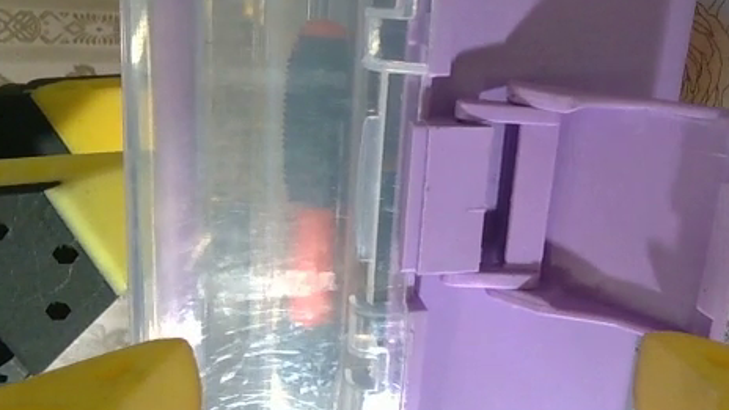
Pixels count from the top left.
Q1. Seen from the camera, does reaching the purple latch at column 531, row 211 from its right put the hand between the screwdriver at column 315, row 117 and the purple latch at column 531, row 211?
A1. No

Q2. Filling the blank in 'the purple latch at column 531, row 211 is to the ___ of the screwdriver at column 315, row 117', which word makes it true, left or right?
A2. Right

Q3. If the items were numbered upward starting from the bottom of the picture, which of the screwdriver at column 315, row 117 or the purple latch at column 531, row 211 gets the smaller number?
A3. The purple latch

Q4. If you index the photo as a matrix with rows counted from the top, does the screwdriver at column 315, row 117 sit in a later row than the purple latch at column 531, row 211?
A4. No

